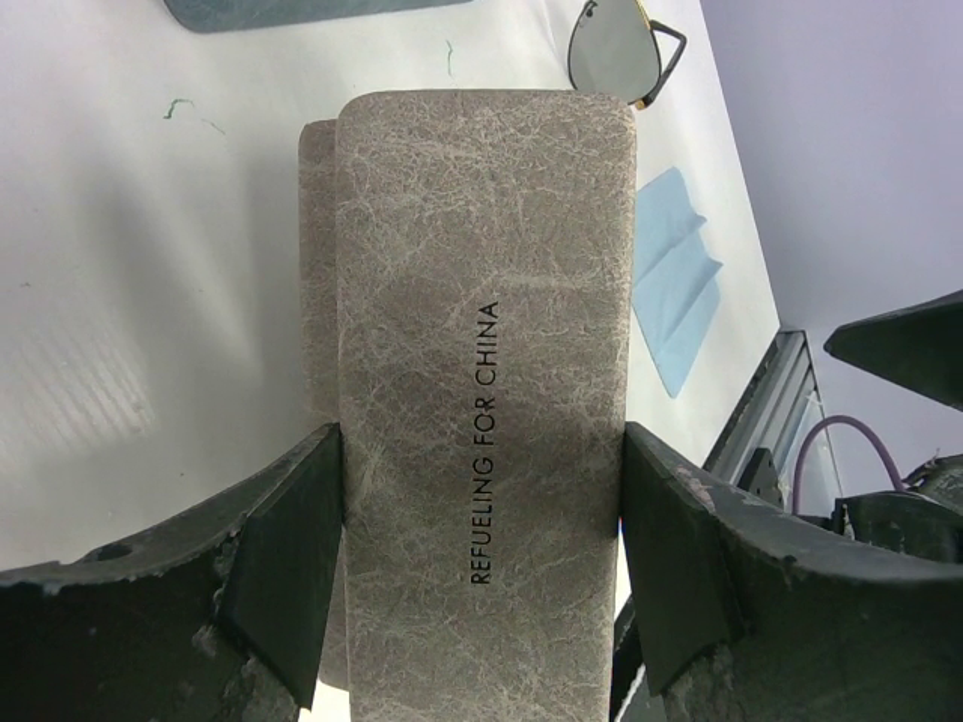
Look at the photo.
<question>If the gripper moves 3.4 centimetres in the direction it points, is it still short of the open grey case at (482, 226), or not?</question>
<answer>no</answer>
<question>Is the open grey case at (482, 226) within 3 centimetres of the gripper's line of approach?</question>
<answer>no</answer>
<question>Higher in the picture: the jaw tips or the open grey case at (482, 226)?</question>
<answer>the open grey case at (482, 226)</answer>
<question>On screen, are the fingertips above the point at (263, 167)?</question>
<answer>no</answer>
